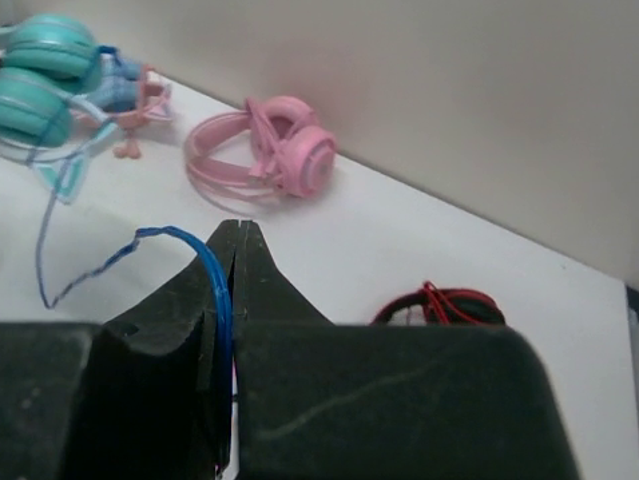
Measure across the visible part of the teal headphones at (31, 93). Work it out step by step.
True size ≈ 12.0 cm
Edge pixels: (5, 139), (74, 20)
Size in pixels = sqrt((74 - 5)^2 + (139 - 20)^2) = 138 px
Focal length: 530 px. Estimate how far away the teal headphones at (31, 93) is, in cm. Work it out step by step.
Distance from the camera = focal length * true size / size in pixels = 530 * 12.0 / 138 = 46.1 cm
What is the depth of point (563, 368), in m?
0.656
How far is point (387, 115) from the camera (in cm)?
78.1
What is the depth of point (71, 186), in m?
0.445
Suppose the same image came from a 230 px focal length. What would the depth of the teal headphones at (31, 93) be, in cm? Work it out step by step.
Distance from the camera = focal length * true size / size in pixels = 230 * 12.0 / 138 = 20.0 cm
